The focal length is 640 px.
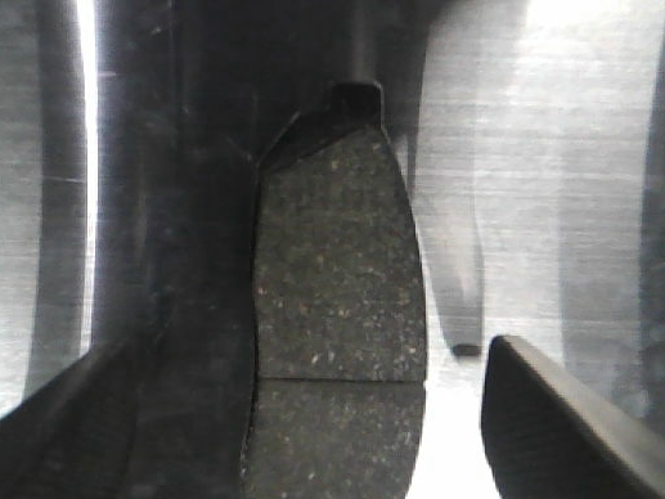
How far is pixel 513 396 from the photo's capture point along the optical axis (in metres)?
0.111

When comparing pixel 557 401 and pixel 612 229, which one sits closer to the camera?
pixel 557 401

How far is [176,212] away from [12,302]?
0.127ft

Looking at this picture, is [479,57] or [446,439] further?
[446,439]

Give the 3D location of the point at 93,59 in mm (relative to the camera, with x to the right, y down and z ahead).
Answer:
(-45, -36, 119)

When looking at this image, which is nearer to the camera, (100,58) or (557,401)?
(557,401)

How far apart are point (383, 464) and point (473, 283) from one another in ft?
0.133

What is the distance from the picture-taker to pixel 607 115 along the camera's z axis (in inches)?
4.98

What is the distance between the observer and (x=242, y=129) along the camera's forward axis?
12.4cm

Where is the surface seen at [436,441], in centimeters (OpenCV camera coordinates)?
(2.3, 4.2, 14.3)

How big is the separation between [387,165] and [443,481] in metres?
0.076

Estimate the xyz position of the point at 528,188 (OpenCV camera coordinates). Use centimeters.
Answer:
(3.9, -1.2, 12.9)

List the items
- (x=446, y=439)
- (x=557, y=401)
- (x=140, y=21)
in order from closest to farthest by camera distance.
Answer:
(x=557, y=401) < (x=140, y=21) < (x=446, y=439)

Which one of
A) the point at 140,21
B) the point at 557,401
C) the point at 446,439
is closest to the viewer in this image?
the point at 557,401

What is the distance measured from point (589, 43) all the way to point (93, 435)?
11.2cm

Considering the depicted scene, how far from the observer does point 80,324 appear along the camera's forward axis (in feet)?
0.431

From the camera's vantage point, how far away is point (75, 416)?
9.0cm

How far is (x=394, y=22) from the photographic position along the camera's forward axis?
0.395ft

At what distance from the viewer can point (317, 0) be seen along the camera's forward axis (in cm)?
11.8

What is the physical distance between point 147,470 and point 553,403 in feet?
0.293

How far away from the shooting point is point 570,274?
0.135 meters

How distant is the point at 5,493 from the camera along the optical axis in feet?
0.225

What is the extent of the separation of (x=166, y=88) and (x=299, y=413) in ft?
0.222
